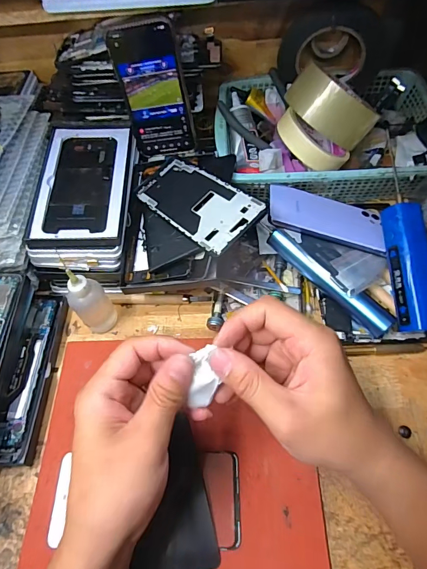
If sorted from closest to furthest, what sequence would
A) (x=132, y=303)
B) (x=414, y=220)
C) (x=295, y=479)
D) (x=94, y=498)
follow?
1. (x=94, y=498)
2. (x=295, y=479)
3. (x=414, y=220)
4. (x=132, y=303)

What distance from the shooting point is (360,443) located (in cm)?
24.1

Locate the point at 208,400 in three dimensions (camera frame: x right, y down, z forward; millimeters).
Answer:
(-4, 80, 263)

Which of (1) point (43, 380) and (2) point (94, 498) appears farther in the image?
(1) point (43, 380)

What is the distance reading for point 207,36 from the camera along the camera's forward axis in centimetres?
45.4

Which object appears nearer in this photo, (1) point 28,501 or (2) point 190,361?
(2) point 190,361

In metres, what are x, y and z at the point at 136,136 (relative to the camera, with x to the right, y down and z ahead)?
(-0.097, -0.188, 0.466)

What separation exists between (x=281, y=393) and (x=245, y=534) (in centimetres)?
16.0

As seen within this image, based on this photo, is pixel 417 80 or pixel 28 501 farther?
pixel 417 80

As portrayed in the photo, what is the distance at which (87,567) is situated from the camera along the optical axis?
0.218 metres

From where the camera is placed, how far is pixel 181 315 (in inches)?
16.95

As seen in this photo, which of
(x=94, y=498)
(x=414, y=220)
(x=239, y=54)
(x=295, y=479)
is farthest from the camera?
(x=239, y=54)

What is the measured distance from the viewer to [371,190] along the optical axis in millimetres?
456

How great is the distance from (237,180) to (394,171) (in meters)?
0.171

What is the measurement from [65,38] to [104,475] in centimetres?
49.1

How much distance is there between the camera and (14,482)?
35.4cm

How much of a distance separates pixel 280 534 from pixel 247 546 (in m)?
0.028

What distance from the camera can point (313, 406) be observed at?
0.766 ft

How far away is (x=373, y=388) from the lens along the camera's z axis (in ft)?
1.231

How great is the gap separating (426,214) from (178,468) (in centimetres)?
34.7

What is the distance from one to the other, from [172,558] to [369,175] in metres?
0.415

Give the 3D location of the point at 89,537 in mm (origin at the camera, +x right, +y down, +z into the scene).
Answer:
(-71, 144, 219)

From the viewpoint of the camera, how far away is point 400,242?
382 millimetres
